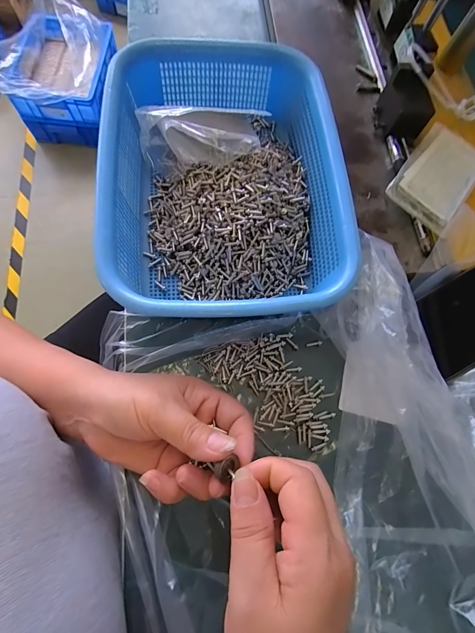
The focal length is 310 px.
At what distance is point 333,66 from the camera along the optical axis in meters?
0.400

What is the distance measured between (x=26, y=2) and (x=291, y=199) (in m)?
2.135

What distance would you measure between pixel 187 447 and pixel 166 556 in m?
0.084

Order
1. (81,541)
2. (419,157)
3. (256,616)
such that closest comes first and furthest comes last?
(256,616) < (81,541) < (419,157)

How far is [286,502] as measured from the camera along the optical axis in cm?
17.4

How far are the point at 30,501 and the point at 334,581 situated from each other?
17.2 cm

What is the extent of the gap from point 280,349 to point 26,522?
0.215 meters

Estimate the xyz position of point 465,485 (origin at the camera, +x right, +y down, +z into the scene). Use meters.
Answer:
(0.160, 0.119, 0.221)

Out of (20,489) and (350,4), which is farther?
(350,4)

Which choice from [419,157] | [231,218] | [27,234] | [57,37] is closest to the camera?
[231,218]

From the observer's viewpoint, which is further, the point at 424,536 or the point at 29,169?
the point at 29,169

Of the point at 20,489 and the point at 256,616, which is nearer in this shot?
the point at 256,616

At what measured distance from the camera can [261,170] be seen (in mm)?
310

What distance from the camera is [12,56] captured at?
1080mm

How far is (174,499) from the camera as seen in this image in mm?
207

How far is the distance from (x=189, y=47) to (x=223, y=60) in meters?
0.035

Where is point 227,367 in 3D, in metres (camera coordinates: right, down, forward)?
(-0.009, 0.046, 0.286)

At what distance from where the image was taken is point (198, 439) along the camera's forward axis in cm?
20.2

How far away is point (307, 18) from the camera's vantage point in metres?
0.422

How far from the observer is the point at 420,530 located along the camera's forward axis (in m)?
0.248

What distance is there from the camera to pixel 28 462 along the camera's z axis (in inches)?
7.69

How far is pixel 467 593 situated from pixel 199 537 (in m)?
0.174

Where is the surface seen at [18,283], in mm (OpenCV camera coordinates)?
(-766, -114, 1099)
